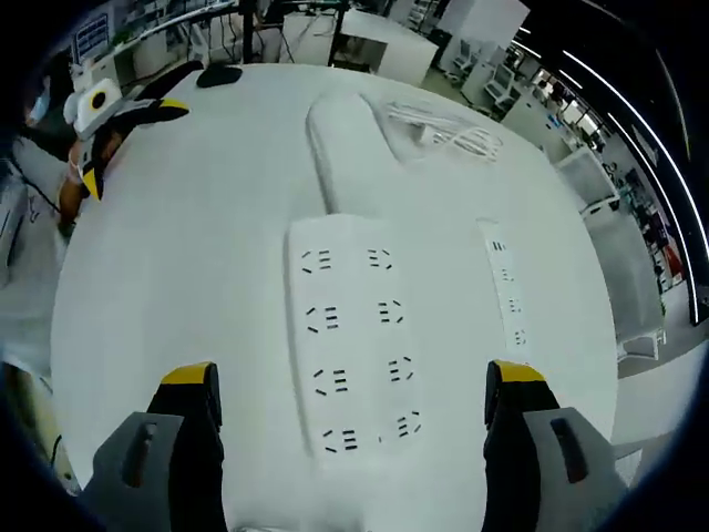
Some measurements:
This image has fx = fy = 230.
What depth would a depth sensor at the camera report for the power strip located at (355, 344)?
0.16 meters
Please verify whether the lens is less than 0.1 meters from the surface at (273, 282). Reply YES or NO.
NO
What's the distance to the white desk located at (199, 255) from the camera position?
0.19 meters
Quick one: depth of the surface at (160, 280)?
0.17 meters
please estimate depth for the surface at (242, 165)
0.24 meters
